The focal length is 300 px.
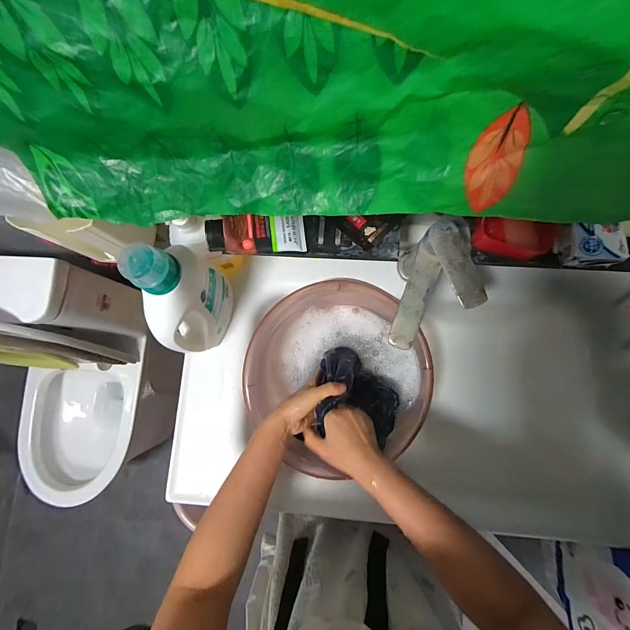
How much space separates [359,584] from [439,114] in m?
0.608

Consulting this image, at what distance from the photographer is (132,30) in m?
0.103

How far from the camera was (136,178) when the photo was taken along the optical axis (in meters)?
0.164

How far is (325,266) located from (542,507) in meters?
0.588

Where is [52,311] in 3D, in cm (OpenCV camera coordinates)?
(-57.3, -0.8, 66.6)

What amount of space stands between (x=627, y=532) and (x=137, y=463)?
1550 mm

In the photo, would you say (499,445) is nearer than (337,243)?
No

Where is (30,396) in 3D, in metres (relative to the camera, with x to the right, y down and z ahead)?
(-0.904, 0.259, 0.969)

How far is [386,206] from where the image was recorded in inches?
6.57

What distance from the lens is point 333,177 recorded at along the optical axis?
15.8 cm

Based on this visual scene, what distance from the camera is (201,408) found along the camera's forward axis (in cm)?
54.2

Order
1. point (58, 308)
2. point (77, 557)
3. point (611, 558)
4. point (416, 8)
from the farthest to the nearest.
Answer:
point (77, 557) → point (58, 308) → point (611, 558) → point (416, 8)

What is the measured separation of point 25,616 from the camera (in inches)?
46.45

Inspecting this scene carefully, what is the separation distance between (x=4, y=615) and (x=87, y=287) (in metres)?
1.459

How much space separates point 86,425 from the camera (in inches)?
42.68

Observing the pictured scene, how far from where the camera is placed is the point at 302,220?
1.419ft

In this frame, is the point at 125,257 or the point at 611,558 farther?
the point at 611,558

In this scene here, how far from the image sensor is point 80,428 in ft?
3.513

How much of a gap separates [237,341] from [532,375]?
0.555 metres

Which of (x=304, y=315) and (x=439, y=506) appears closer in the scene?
(x=439, y=506)

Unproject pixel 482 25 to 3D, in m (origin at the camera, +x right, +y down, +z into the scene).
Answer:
(0.051, -0.088, 0.093)

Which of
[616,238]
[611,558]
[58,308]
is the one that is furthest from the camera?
[58,308]

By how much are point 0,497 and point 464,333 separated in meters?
1.744
